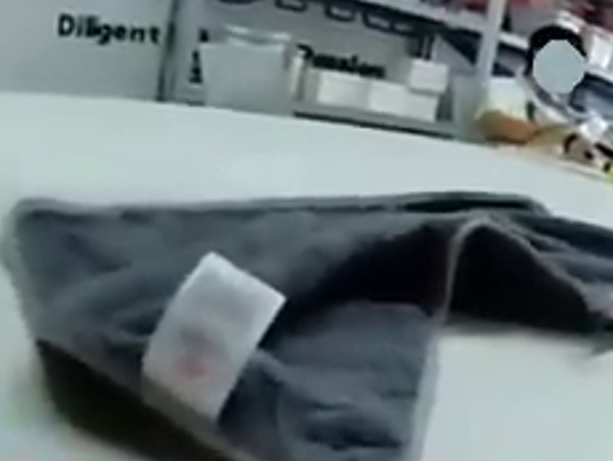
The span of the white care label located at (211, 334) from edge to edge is 32 mm.
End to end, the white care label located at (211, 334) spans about 47 mm.
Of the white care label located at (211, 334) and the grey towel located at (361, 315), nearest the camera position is the white care label.
